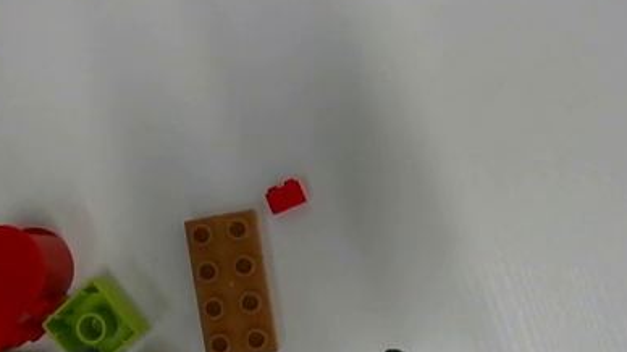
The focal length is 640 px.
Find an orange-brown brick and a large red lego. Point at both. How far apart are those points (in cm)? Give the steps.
Orange-brown brick: pixel (227, 255), depth ≈ 27.7 cm
Large red lego: pixel (12, 275), depth ≈ 26.8 cm
Offset in the image plane ≈ 9.1 cm
Depth offset = 27.7 - 26.8 = 0.9 cm
Total distance = √(offset in the image plane² + depth offset²) = √(9.1² + 0.9²) = 9.1 cm
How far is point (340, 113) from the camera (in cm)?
27.8
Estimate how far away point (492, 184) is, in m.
0.270
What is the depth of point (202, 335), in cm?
28.0
